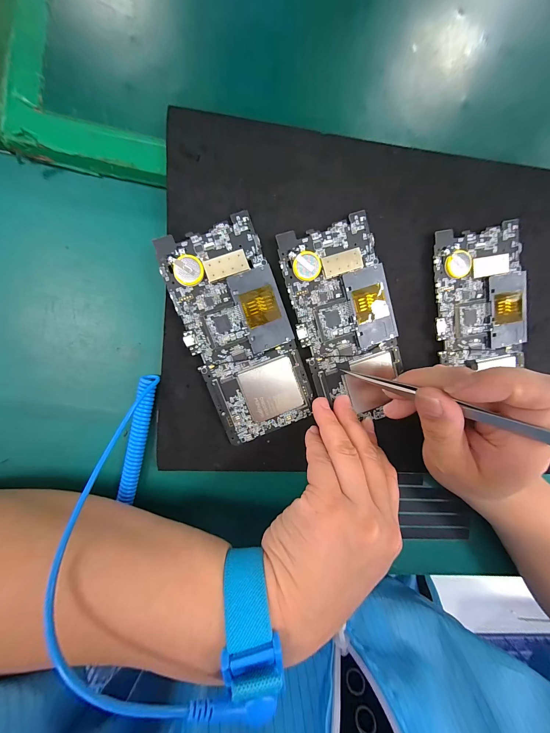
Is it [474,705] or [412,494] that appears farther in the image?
[412,494]

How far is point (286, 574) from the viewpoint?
133 mm

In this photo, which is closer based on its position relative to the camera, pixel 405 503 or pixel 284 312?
pixel 284 312

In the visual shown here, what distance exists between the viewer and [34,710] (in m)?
0.120

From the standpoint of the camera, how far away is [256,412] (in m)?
0.202

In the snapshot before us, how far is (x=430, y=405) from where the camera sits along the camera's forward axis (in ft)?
0.472

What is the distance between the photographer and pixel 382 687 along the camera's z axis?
13.6cm

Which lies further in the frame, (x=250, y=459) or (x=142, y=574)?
(x=250, y=459)

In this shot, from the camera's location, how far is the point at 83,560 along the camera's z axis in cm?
13.1

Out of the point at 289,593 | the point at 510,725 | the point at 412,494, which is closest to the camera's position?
the point at 289,593

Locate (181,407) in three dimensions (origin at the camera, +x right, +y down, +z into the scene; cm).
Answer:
(-7.0, 3.1, 20.1)

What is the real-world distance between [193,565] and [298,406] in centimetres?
11.6

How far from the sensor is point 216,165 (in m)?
0.182

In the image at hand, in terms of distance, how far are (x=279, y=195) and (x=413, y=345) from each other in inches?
6.12

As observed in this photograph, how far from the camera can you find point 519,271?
209 millimetres

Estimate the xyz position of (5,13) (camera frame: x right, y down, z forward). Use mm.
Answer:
(-170, -222, 168)

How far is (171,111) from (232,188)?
55 mm

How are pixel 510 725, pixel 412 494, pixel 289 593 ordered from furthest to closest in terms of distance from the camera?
pixel 412 494 > pixel 510 725 > pixel 289 593

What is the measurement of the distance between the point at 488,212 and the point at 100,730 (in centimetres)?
39.8

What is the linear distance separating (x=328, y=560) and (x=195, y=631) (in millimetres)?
69

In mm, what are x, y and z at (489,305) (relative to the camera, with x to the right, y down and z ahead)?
(170, -49, 212)

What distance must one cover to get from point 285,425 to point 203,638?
12.4 cm

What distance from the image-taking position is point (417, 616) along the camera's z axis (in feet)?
0.636
